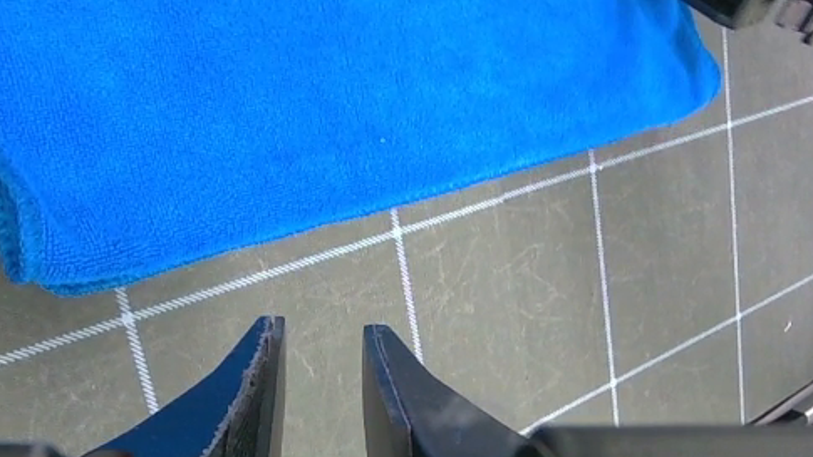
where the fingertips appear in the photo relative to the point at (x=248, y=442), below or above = above
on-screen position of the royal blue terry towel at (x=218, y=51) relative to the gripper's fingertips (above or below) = above
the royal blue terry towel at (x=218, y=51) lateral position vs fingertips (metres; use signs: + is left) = 0.03
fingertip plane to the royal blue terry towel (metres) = 0.09
